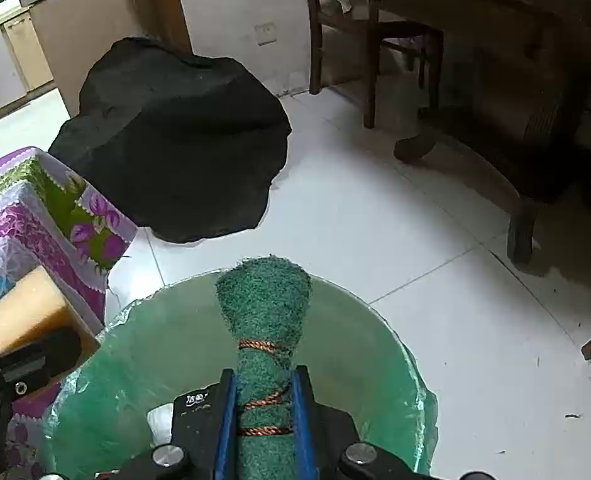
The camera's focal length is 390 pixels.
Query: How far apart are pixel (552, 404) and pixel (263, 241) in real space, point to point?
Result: ~80.8 cm
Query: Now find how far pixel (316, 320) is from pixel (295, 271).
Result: ~16.4 cm
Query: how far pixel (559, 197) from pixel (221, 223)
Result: ~90.5 cm
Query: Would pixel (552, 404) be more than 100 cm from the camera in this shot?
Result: No
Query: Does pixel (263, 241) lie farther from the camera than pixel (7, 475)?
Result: Yes
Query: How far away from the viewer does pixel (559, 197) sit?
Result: ~80.4 cm
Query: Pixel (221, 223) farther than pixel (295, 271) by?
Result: ~91.8 cm
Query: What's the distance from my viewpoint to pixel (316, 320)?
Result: ~28.8 cm
